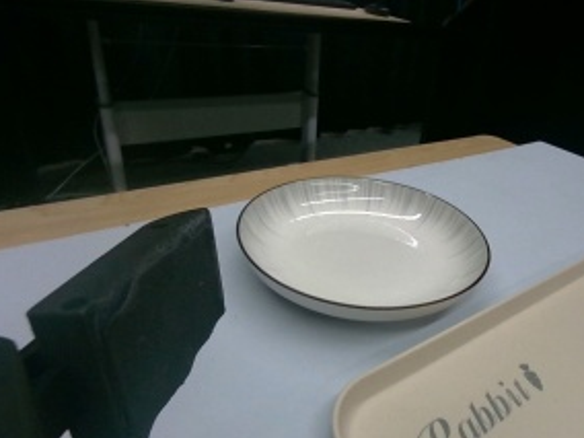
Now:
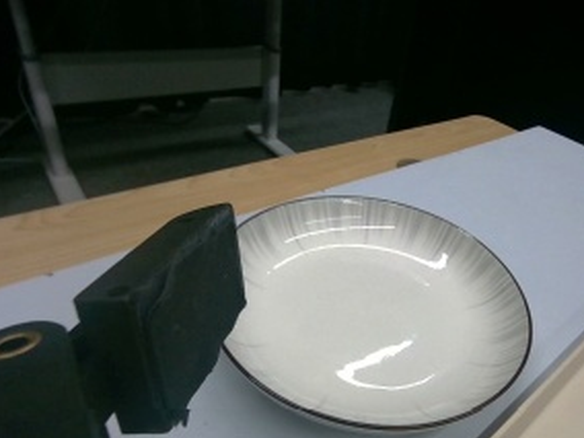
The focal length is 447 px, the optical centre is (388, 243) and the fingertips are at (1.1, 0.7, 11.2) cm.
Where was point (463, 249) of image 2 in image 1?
[445, 216]
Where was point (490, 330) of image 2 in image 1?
[461, 270]
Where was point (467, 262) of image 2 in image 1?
[448, 225]
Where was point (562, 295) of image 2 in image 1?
[535, 257]
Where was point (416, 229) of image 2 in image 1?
[408, 202]
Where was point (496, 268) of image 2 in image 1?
[469, 227]
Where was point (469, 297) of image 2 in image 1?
[448, 250]
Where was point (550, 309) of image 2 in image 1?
[521, 266]
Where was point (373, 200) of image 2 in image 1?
[373, 181]
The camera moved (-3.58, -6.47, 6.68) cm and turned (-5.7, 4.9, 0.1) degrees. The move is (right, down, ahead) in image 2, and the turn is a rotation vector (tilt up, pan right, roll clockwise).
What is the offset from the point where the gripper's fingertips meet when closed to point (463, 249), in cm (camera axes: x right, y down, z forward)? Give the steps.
Same point in image 1: (445, 216)
Lens distortion: small
Without the rotation = (445, 216) rotated by (5.7, -4.9, -0.1) degrees = (407, 171)
Shift in y = 171 − 249 = -78 px
Pixels from centre = 171 − 243 = -72 px
Depth = (focal length × move down − pixels from centre × move ahead) ÷ shift = (447 × (-6.47) − (-72) × 6.68) ÷ (-78) = (-2892.09 − (-480.96)) ÷ (-78) = -2411.13 ÷ (-78) = 30.9 cm
Right of the camera = (x − centre x) × depth ÷ focal length = (463 − 388) × 30.9 ÷ 447 = 5.2 cm
Down from the camera = (y − centre y) × depth ÷ focal length = (249 − 243) × 30.9 ÷ 447 = 0.4 cm
From the fingertips = (right, down, depth) − fingertips = (5.2, 0.4, 30.9) − (1.1, 0.7, 11.2) = (4.1, -0.3, 19.7) cm
If I closed now, would that point be between the fingertips? no
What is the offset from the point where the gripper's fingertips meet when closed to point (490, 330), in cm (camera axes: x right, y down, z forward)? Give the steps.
Same point in image 1: (461, 270)
Lens distortion: small
Without the rotation = (461, 270) rotated by (5.7, -4.9, -0.1) degrees = (422, 225)
Shift in y = 225 − 330 = -105 px
Pixels from centre = 225 − 243 = -18 px
Depth = (focal length × move down − pixels from centre × move ahead) ÷ shift = (447 × (-6.47) − (-18) × 6.68) ÷ (-105) = (-2892.09 − (-120.24)) ÷ (-105) = -2771.85 ÷ (-105) = 26.4 cm
Right of the camera = (x − centre x) × depth ÷ focal length = (490 − 388) × 26.4 ÷ 447 = 6.0 cm
Down from the camera = (y − centre y) × depth ÷ focal length = (330 − 243) × 26.4 ÷ 447 = 5.1 cm
From the fingertips = (right, down, depth) − fingertips = (6.0, 5.1, 26.4) − (1.1, 0.7, 11.2) = (4.9, 4.4, 15.2) cm
If I closed now, would that point be between the fingertips? no
